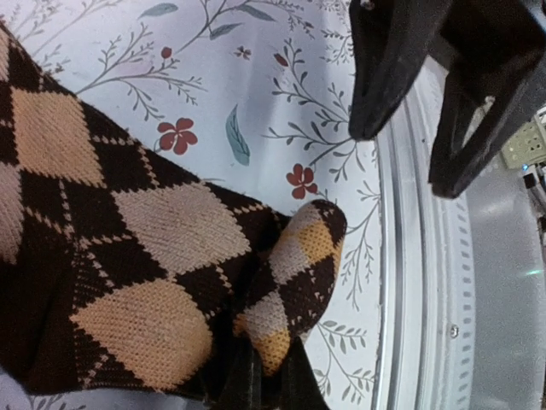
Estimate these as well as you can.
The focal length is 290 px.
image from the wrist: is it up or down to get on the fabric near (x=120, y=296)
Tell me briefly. The answer is up.
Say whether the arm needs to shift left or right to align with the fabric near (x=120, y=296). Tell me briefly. My answer: left.
